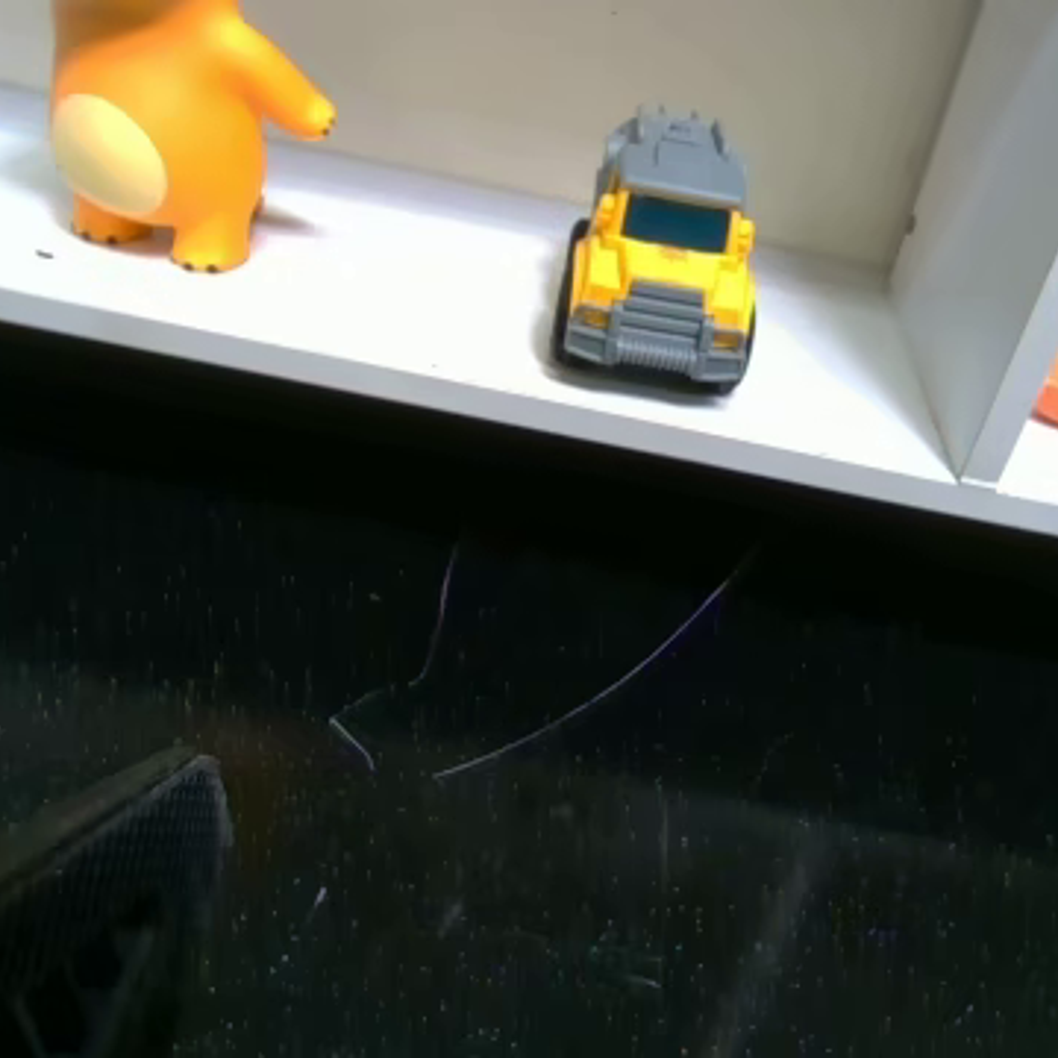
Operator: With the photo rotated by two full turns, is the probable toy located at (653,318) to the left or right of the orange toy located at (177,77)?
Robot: right
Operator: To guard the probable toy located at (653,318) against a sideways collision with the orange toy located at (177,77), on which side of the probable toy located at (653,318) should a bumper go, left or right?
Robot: left
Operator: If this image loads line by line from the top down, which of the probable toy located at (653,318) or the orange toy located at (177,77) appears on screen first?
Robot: the orange toy
